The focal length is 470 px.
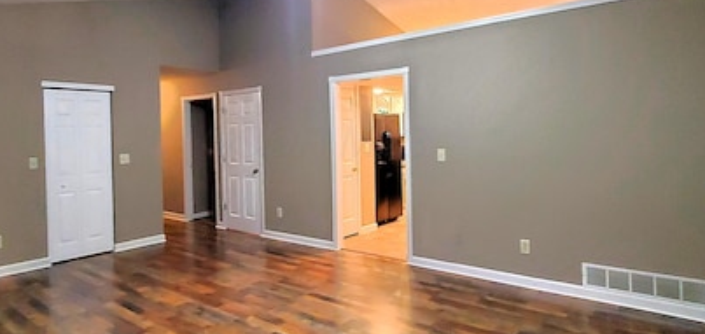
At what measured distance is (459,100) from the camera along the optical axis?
4485mm

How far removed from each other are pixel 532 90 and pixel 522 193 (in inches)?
34.7

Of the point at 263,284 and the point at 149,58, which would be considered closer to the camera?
the point at 263,284

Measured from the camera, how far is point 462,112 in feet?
14.7

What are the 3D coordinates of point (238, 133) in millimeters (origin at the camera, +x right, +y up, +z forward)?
(-1615, 473, 6537)

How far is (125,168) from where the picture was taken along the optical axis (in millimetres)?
5555

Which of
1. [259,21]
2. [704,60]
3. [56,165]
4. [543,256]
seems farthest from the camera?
[259,21]

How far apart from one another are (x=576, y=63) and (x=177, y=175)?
600 centimetres

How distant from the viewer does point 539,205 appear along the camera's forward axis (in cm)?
412

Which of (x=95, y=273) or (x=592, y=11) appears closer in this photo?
(x=592, y=11)

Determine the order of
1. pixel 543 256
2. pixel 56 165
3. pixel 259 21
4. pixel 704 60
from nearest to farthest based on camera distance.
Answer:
pixel 704 60 → pixel 543 256 → pixel 56 165 → pixel 259 21

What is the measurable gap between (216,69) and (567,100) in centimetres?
457

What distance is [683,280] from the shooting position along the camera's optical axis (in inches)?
140

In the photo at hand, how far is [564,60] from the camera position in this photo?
12.8 feet

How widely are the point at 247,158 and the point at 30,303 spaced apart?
319 centimetres

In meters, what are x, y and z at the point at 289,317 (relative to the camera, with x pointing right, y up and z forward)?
(-0.47, -1.09, 3.50)

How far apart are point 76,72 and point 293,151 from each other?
264cm

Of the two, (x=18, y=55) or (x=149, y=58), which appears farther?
(x=149, y=58)

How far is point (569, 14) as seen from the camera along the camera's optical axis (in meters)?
3.85

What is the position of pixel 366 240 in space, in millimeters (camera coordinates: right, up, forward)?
(155, -907, 6000)

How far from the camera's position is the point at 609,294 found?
3.86 meters

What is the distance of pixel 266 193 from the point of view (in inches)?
245

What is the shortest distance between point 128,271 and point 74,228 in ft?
3.56
